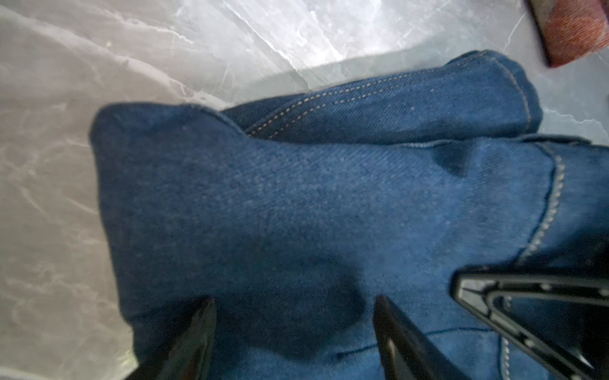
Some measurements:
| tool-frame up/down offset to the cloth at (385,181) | up 0.05 m |
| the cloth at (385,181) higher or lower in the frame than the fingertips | higher |
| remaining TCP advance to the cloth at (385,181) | 0.02 m |
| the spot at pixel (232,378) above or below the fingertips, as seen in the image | below |
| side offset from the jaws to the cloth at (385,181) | right 0.04 m |
